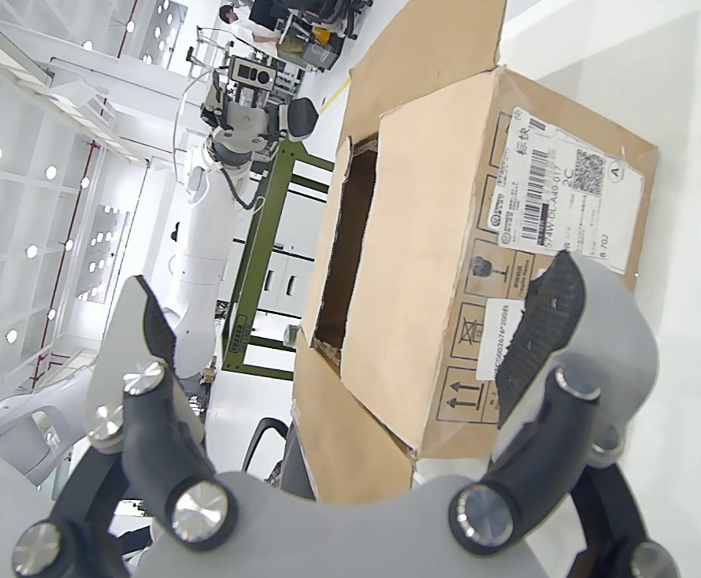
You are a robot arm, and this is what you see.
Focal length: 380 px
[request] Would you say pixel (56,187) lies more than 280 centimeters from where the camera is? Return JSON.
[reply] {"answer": true}
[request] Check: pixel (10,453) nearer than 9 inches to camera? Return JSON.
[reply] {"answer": false}
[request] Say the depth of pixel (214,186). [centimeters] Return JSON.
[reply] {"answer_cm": 54.8}
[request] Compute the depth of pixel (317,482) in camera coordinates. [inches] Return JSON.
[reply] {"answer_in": 14.2}
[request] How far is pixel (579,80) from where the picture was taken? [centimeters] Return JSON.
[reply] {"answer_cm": 33.3}
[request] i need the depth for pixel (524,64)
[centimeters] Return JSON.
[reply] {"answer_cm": 41.5}
